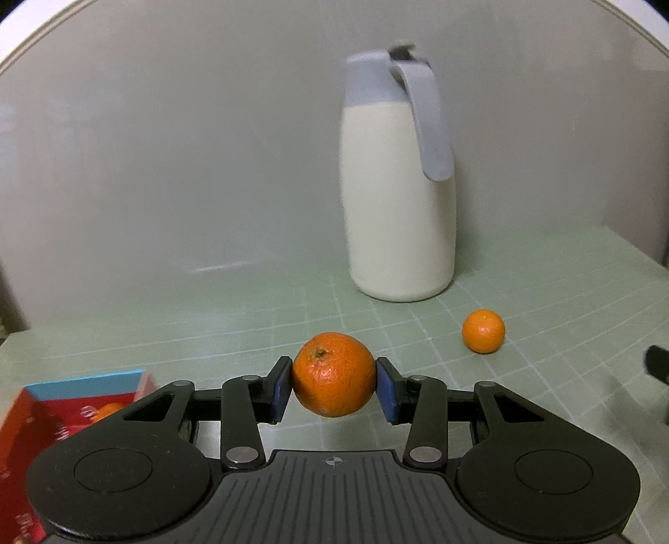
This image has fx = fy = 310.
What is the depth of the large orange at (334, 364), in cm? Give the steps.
Actual span ≈ 3.8 cm
Endpoints: (334, 332), (334, 416)
Apparent span = 416 − 332 = 84 px
Distance = focal length × actual span / apparent span = 310 × 3.8 / 84 = 14.0 cm
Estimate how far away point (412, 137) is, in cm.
25.2
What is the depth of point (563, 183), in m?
0.425
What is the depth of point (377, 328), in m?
0.309
